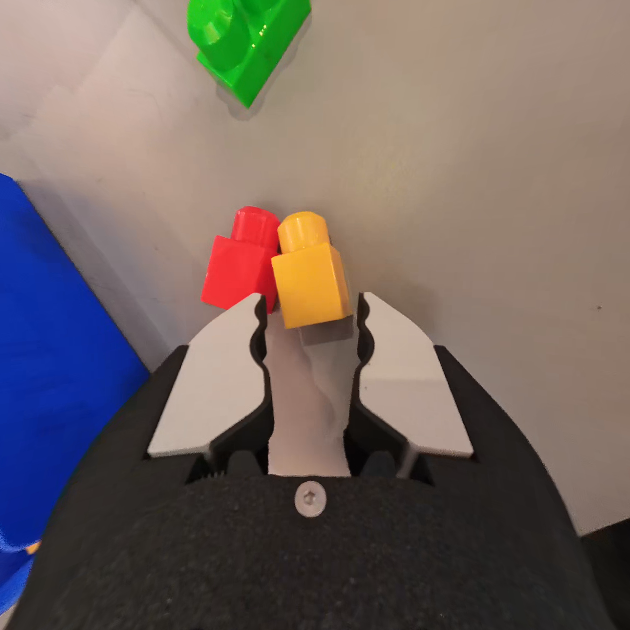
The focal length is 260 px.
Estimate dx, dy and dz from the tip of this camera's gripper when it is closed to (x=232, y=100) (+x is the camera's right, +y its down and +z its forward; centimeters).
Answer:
(-5.2, -12.8, 2.6)

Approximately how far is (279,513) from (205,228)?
178mm

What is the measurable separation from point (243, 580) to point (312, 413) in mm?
131

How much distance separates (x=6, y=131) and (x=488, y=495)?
399 mm

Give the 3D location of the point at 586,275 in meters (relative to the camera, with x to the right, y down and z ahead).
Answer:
(0.129, -0.019, 0.125)

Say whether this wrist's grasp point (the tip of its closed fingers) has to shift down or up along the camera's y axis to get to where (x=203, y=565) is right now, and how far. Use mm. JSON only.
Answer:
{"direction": "down", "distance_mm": 49}

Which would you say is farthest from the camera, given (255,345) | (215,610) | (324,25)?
(324,25)

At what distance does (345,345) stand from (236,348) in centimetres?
8.4

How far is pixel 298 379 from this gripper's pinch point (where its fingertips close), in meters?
0.058

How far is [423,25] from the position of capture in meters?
0.137

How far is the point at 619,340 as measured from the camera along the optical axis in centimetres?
12.4

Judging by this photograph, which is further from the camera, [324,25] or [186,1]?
[186,1]

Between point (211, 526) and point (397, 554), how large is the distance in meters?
0.031

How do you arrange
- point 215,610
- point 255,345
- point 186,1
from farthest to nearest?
point 186,1
point 255,345
point 215,610

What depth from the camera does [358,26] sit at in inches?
5.74

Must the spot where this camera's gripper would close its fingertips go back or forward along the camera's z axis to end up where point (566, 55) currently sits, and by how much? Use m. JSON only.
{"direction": "back", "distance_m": 0.021}

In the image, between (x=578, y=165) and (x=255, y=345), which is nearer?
(x=255, y=345)

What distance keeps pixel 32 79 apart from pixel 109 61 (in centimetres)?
8.2

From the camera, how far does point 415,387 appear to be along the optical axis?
76mm

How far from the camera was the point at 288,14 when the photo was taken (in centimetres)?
14.3

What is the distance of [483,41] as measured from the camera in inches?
5.14

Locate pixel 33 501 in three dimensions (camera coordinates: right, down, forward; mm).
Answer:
(-114, 75, 107)

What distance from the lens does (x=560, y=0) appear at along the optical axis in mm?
121

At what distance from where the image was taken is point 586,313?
126 millimetres

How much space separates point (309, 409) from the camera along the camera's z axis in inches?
6.68

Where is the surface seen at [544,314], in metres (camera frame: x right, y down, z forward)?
(0.114, 0.000, 0.131)
